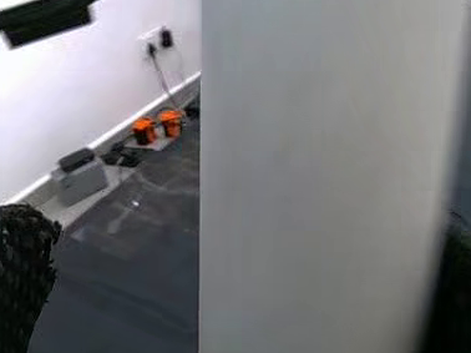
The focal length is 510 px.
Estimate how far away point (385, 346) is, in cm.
7.0
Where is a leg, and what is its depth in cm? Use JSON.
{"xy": [324, 211], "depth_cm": 6.4}
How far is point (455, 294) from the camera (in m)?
0.070
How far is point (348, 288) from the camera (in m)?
0.066
